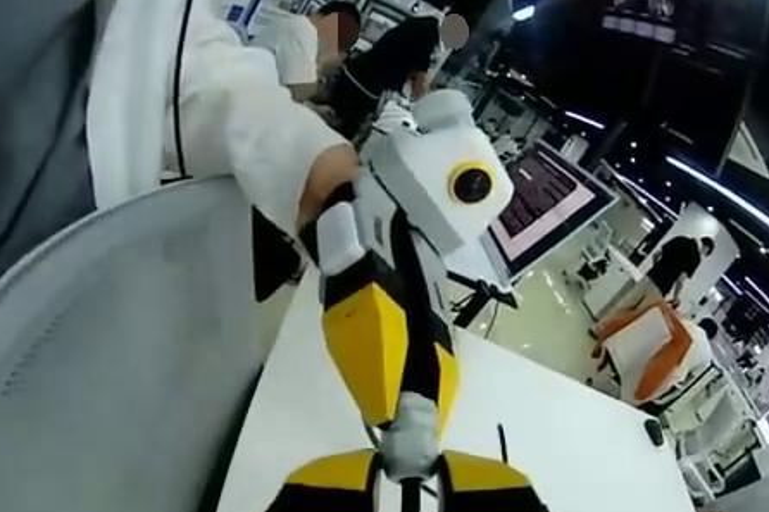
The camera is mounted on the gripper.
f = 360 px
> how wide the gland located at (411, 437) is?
0.7 inches
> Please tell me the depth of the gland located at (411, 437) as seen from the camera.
4.5 inches
